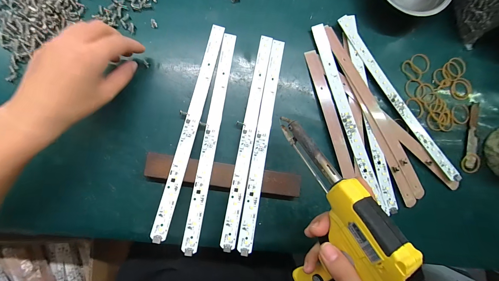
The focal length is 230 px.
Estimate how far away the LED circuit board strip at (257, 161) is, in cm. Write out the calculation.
Edge pixels: (277, 40), (242, 256)
Actual span ~ 28.8 cm
Span in the image = sqrt((277 - 242)**2 + (256 - 40)**2) = 219 px
Distance from the camera = focal length * actual span / span in the image = 230 * 28.8 / 219 = 30.2 cm
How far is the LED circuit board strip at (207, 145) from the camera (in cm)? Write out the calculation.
Edge pixels: (232, 35), (187, 256)
Actual span ~ 28.9 cm
Span in the image = sqrt((232 - 187)**2 + (256 - 35)**2) = 226 px
Distance from the camera = focal length * actual span / span in the image = 230 * 28.9 / 226 = 29.4 cm
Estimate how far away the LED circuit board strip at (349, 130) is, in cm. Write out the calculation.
Edge pixels: (316, 24), (382, 209)
Actual span ~ 28.0 cm
Span in the image = sqrt((382 - 316)**2 + (209 - 24)**2) = 196 px
Distance from the camera = focal length * actual span / span in the image = 230 * 28.0 / 196 = 32.9 cm
